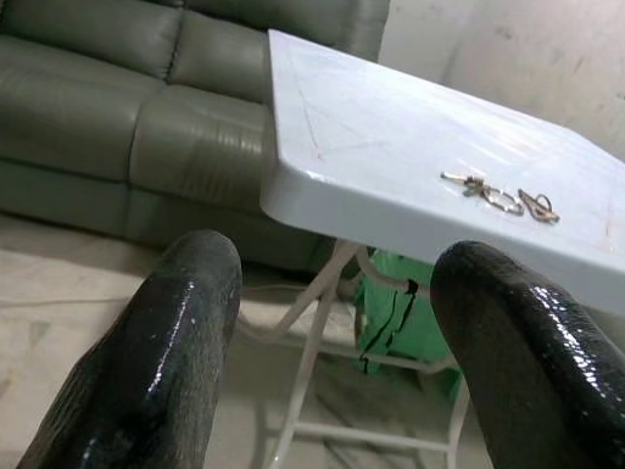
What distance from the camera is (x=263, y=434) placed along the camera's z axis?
972 millimetres

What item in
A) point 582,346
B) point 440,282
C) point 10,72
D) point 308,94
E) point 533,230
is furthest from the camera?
point 10,72

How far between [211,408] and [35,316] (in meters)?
1.100

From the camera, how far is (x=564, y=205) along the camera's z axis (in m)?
0.536

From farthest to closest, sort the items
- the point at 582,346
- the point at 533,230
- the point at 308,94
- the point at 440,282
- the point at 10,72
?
the point at 10,72
the point at 308,94
the point at 533,230
the point at 440,282
the point at 582,346

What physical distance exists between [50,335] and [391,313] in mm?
731

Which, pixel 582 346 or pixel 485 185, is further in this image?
pixel 485 185

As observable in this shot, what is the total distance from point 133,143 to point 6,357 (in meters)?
0.493

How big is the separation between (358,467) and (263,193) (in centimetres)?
78.4

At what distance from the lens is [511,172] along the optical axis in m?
0.586

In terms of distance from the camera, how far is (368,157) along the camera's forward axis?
44.6 cm

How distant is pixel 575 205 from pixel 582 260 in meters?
0.190

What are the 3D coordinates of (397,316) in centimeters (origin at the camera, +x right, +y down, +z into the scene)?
(19.7, 18.7, 114.6)

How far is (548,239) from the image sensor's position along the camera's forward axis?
1.325 ft

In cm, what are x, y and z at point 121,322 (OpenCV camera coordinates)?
(-2.6, 1.2, 6.8)

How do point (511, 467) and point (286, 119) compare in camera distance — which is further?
point (286, 119)

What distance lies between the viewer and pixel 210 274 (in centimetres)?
8.0

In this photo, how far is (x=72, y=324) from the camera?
1.031m

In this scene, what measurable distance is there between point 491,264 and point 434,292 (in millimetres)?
23

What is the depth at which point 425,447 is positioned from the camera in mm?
942

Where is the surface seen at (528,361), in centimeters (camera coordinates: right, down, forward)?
(2.9, 1.7, 6.7)

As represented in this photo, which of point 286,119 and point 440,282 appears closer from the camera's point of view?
point 440,282

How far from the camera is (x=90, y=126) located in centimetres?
102.9
